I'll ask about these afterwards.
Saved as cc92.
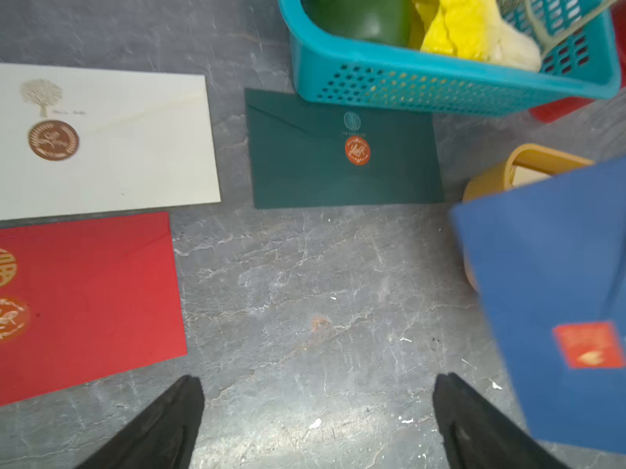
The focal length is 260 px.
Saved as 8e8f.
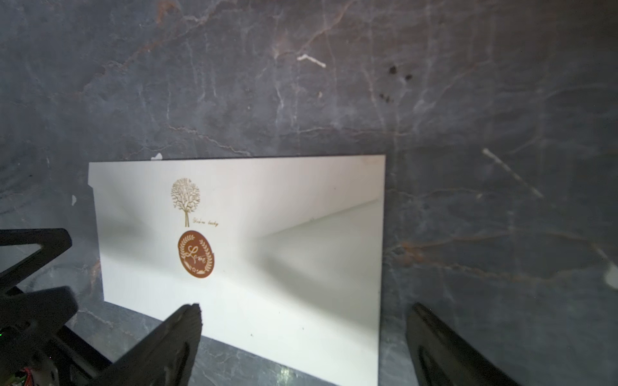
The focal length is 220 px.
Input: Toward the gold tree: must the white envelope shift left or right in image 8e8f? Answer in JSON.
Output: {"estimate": "left"}
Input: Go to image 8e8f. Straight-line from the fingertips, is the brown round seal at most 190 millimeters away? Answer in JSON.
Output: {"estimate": true}
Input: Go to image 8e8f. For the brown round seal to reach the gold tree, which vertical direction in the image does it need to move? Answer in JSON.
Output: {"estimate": "up"}
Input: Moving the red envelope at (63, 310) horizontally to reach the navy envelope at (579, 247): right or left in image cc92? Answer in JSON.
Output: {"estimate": "right"}
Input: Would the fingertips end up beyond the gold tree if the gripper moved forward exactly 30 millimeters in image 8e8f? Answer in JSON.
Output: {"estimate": false}
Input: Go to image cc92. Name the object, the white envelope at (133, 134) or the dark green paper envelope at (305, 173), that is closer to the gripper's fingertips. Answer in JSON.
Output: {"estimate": "dark green paper envelope"}
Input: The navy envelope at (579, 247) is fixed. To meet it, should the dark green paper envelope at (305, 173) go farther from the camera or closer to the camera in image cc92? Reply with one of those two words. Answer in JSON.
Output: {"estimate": "closer"}
